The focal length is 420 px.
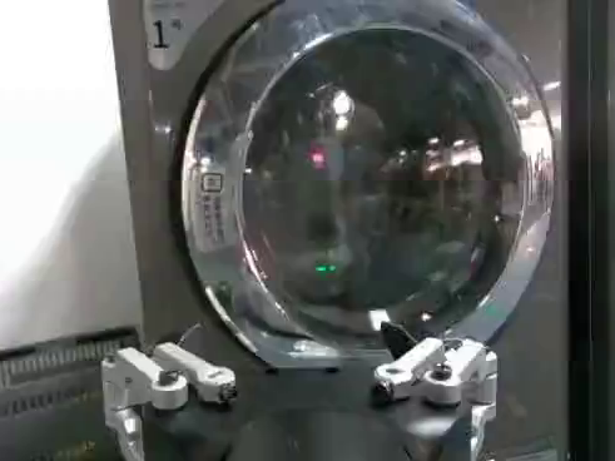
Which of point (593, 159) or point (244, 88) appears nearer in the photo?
point (244, 88)

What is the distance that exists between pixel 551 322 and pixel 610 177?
25.8 centimetres

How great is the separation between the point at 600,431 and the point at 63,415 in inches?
42.49

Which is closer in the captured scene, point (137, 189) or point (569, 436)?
point (137, 189)

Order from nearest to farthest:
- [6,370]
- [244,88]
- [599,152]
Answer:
1. [244,88]
2. [599,152]
3. [6,370]

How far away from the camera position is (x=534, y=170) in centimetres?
62.3

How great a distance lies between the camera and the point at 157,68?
0.51 meters

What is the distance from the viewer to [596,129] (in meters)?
0.73

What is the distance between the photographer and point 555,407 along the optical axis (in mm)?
732

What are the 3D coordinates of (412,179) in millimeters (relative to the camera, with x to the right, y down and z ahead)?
(163, -79, 662)

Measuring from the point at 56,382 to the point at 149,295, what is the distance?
550mm

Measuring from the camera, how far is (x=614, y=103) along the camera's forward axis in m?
0.72

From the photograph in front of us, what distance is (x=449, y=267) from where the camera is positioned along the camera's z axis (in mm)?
671

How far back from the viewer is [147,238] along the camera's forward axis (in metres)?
0.53

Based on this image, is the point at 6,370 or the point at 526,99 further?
the point at 6,370

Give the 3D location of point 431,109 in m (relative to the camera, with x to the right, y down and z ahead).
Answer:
(0.182, -0.179, 0.629)

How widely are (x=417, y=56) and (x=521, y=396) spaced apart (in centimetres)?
57.2

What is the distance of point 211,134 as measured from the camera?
0.51 metres

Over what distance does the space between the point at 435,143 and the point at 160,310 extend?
0.47 m

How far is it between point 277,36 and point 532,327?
0.61m

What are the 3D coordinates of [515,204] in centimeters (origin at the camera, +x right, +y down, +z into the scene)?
(30.8, -3.8, 63.9)

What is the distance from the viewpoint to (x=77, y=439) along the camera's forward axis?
914 mm

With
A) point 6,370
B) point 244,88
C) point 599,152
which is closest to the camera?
point 244,88
